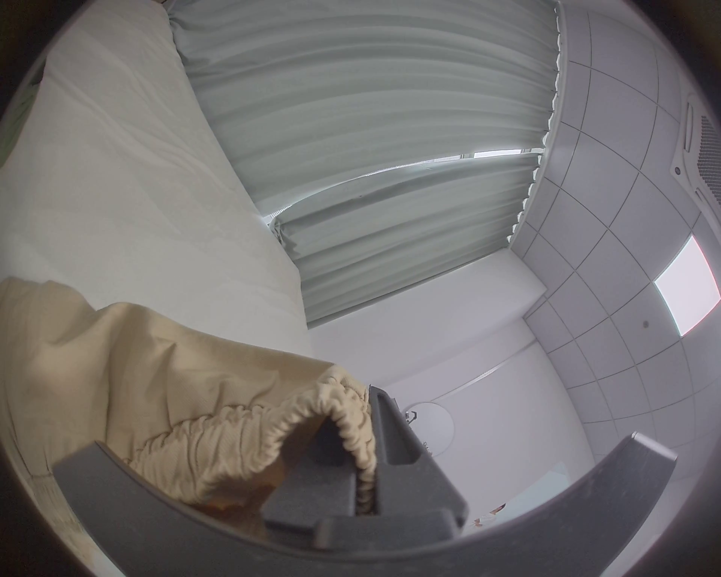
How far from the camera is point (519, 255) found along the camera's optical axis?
216.1 cm

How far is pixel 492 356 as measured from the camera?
220.5 centimetres

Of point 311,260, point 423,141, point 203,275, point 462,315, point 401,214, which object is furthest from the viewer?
point 462,315

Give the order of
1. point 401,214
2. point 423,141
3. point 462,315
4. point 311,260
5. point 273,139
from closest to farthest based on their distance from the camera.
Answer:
point 273,139
point 423,141
point 401,214
point 311,260
point 462,315

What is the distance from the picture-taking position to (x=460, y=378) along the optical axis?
2.148 m

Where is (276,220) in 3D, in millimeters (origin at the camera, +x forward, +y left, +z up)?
(1167, 543, 447)

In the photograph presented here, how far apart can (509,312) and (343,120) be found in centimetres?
239.3

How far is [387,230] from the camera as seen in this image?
1.519 m

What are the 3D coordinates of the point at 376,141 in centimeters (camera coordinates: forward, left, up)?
(95.5, -9.1, 84.7)

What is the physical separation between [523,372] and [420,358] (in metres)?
1.669

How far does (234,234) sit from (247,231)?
0.149 m

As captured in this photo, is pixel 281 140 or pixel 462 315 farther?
pixel 462 315

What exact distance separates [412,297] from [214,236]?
1.960 meters

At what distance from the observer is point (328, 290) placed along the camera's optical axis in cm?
178.8

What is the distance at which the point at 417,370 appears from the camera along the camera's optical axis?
2177mm

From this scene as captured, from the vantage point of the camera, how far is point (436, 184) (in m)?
1.251

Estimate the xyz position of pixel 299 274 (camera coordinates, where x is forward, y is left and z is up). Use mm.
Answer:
(1542, 493, 117)

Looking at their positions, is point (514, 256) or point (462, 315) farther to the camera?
point (514, 256)

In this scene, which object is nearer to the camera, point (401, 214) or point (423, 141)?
point (423, 141)

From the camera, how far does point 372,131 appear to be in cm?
90.2

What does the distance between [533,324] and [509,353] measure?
613mm

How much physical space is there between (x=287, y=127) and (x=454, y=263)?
204.8 centimetres

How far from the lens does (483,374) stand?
212.9cm
